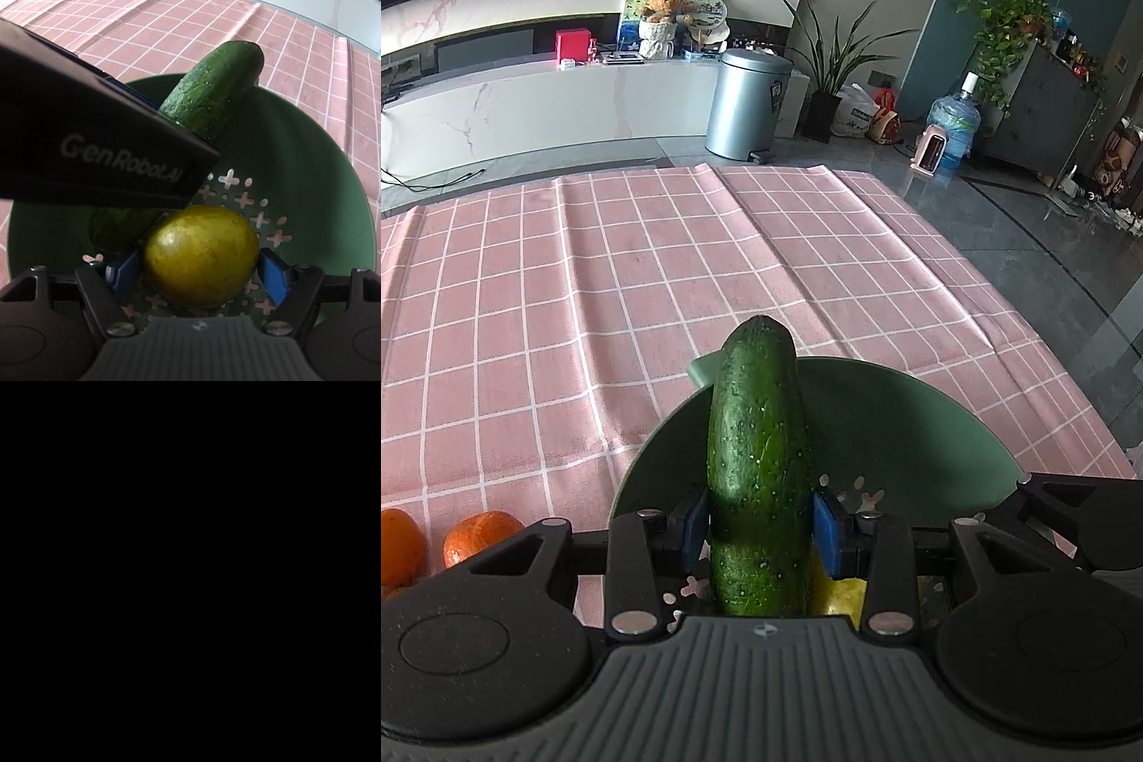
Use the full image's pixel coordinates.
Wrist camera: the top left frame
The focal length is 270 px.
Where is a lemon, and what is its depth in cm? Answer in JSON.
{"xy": [200, 254], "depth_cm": 11.1}
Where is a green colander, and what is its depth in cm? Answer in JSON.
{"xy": [329, 175], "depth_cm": 16.1}
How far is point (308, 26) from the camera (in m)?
0.397
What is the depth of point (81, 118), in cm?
5.5
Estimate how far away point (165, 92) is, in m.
0.179
